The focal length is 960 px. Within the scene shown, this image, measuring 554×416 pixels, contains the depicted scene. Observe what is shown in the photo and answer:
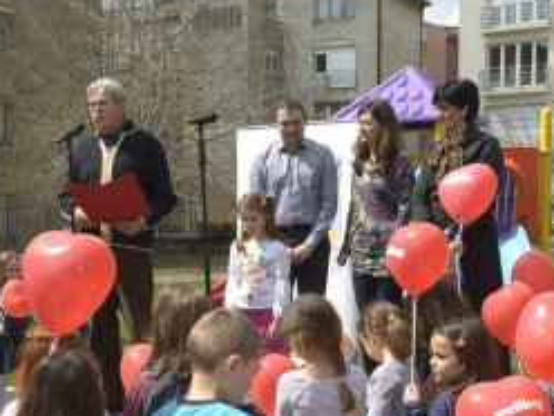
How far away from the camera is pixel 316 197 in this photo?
6.66 m

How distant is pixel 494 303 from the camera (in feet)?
15.8

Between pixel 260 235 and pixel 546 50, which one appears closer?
pixel 260 235

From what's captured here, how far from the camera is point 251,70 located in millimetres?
34159

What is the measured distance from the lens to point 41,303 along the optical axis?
3565 millimetres

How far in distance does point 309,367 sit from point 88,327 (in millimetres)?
2666

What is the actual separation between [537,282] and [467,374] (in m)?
2.19

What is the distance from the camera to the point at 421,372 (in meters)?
4.35

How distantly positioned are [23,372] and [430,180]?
3.20m

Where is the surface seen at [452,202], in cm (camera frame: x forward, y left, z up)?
(536, -95, 2)

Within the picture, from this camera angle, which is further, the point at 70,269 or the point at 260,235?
the point at 260,235

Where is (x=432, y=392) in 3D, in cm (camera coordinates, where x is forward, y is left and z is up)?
(395, -63, -75)

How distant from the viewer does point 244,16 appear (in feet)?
130

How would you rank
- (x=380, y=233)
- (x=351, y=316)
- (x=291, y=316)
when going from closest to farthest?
(x=291, y=316)
(x=380, y=233)
(x=351, y=316)

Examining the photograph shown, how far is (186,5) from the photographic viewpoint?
2515 centimetres

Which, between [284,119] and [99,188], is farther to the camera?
[284,119]

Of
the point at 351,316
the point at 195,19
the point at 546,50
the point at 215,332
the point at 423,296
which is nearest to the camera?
the point at 215,332

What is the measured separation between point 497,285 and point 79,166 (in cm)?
265

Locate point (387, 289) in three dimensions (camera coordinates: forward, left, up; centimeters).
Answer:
(601, -68, -51)

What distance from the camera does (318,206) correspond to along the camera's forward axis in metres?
6.69

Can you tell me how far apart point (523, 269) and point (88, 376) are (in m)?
3.78

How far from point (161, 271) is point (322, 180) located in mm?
22005

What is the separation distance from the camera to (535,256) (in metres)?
6.05
